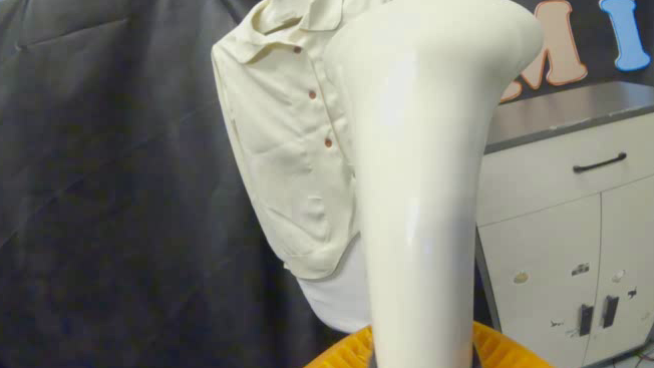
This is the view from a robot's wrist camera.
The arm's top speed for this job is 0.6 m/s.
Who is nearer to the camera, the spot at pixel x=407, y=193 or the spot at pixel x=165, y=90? the spot at pixel x=407, y=193
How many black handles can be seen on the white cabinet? There are three black handles on the cabinet.
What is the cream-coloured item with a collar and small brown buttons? It is a shirt.
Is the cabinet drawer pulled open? No, it is closed.
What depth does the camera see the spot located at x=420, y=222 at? about 0.088 meters
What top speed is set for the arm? 0.6 m/s
